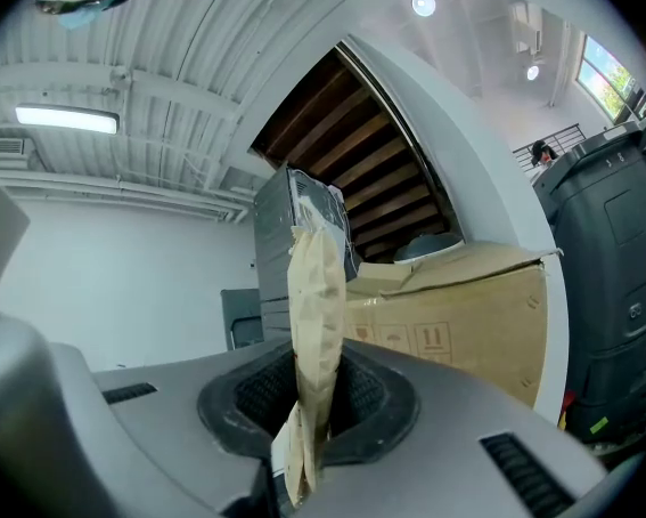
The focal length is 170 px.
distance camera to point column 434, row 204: 171 cm.
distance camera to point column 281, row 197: 101 cm.
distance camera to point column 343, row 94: 112 cm.
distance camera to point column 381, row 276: 79 cm.
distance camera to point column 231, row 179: 202 cm.
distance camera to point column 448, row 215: 170 cm.
